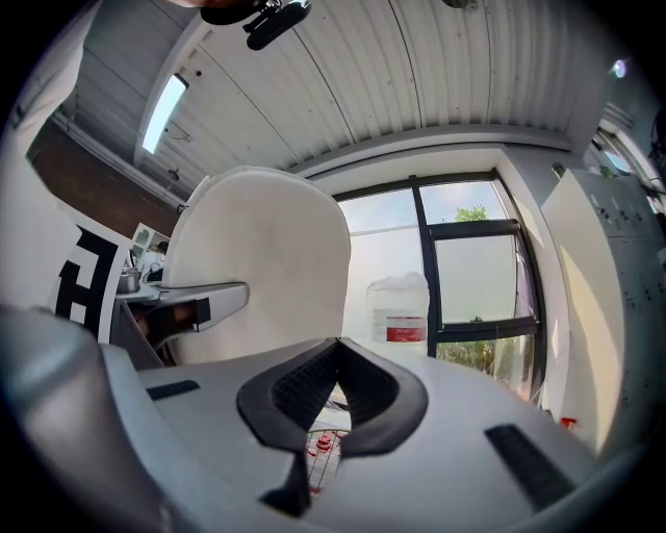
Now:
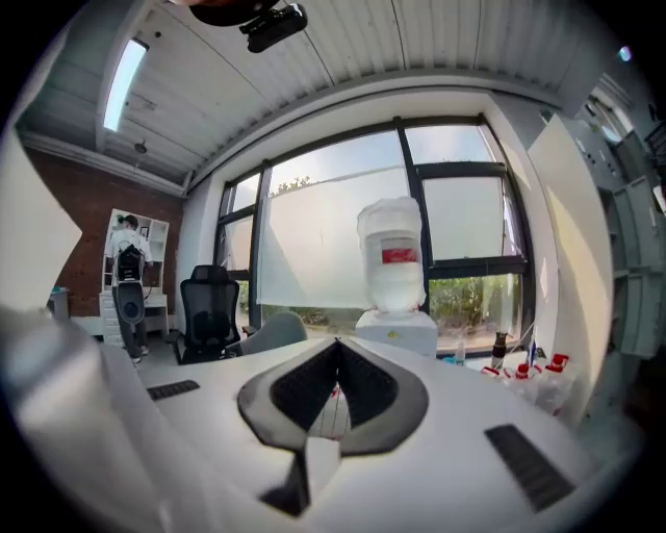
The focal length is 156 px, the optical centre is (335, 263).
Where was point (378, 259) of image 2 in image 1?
[383, 335]
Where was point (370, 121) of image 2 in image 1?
[388, 179]
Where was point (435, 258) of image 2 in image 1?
[444, 322]
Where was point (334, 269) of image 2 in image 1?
[343, 323]
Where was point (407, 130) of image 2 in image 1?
[422, 188]
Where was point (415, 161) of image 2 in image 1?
[428, 221]
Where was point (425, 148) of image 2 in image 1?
[438, 206]
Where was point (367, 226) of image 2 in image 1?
[375, 300]
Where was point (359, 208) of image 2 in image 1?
[372, 265]
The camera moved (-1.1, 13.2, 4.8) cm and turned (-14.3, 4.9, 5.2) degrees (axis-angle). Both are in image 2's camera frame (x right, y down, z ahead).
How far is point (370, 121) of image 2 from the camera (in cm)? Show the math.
In image 1: (388, 179)
Lens distortion: too large to triangulate
Depth ≈ 126.1 cm
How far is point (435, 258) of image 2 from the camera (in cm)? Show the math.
In image 1: (444, 322)
Lens distortion: too large to triangulate
Depth ≈ 105.7 cm
